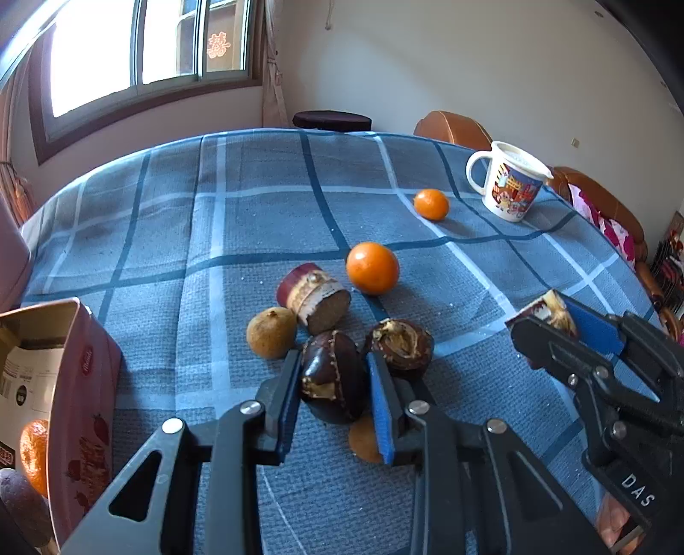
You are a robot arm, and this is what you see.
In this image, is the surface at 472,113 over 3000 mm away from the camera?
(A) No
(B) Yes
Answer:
A
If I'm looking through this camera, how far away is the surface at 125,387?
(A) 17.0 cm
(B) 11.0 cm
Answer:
B
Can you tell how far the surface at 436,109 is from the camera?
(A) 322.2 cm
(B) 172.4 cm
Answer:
B
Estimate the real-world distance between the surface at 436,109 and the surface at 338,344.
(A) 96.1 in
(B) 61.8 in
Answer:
A
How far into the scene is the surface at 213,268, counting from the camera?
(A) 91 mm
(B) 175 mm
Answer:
B
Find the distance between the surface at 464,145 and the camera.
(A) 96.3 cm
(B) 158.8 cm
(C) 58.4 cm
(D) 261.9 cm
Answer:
A
